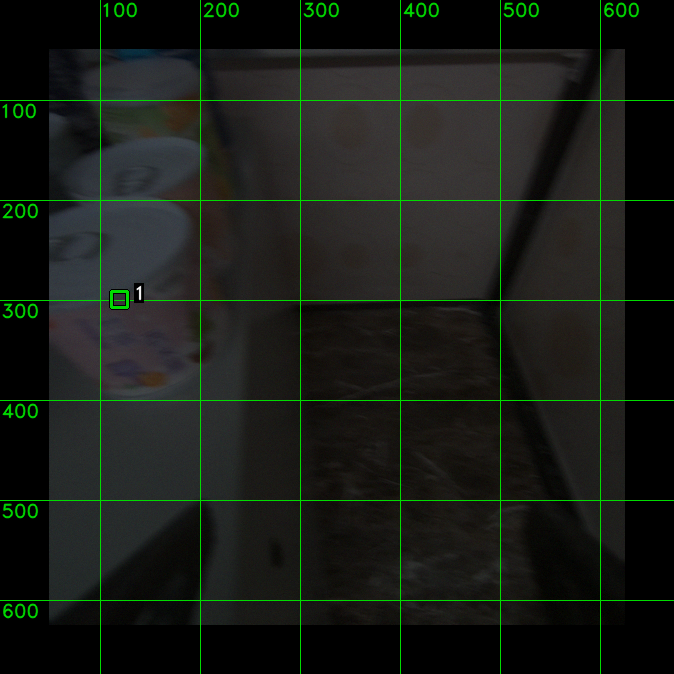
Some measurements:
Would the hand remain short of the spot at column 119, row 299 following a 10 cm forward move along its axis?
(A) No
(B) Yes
(A)

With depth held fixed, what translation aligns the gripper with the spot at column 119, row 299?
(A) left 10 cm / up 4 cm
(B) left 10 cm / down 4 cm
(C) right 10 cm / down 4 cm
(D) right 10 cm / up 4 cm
(A)

